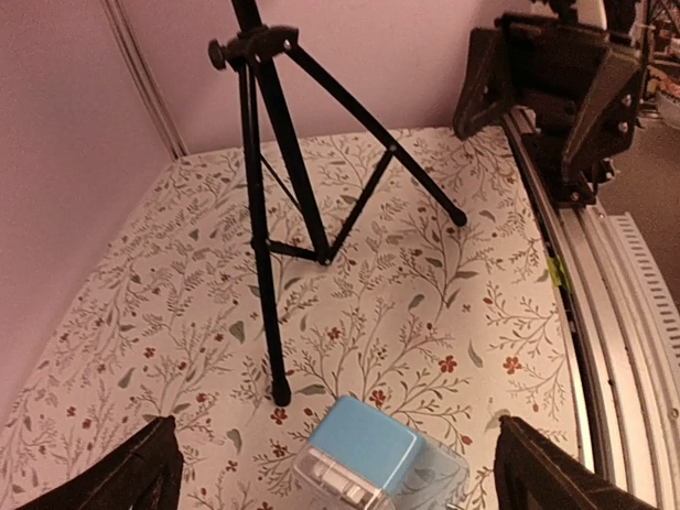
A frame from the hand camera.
what depth is the surface at [584, 34] at
Give it in inches. Number only.
6.5
depth from camera for the surface at [422, 144]
Give it in inches. Number only.
24.6
Checking: how far is the surface at [500, 337] from my camera right now? Give it in inches. Number only.
13.7
What's the depth of the surface at [126, 121] in this frame? Give it in inches. Number only.
26.2
Checking: how far is the surface at [510, 258] from my camera right now? Give it in inches. Number only.
16.3
What's the z-distance of the surface at [435, 369] from the camera? Give it in inches. Number only.
13.4
Along the viewing direction, how far away is the surface at [514, 475]? Give it in inches. Number only.
3.2
